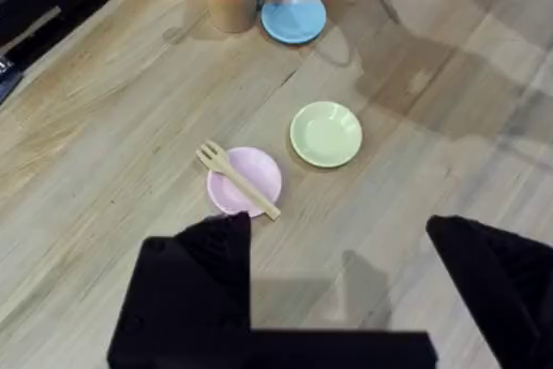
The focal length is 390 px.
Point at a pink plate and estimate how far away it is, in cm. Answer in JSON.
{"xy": [253, 164], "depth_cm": 42.5}
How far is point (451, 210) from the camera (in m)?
0.418
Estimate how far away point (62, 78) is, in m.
0.459
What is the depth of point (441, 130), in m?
0.446
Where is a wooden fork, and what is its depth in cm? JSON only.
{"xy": [210, 153], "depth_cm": 42.0}
